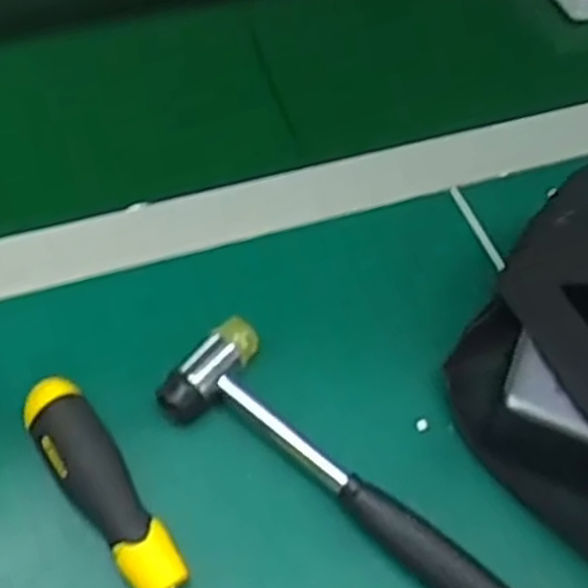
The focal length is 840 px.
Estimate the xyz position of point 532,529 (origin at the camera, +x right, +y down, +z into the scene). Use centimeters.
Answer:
(10.9, 10.7, 43.4)

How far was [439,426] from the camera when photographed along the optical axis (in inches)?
18.03

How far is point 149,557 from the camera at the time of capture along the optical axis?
392 millimetres

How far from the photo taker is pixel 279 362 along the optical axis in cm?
46.2

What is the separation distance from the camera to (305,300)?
19.34 inches

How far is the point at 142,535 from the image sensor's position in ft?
1.286

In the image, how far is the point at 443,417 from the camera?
0.460 m

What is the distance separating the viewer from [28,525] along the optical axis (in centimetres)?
40.9

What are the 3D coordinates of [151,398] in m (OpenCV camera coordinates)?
(-0.075, 0.052, 0.440)

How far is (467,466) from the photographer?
446 mm

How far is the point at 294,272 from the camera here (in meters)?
0.496
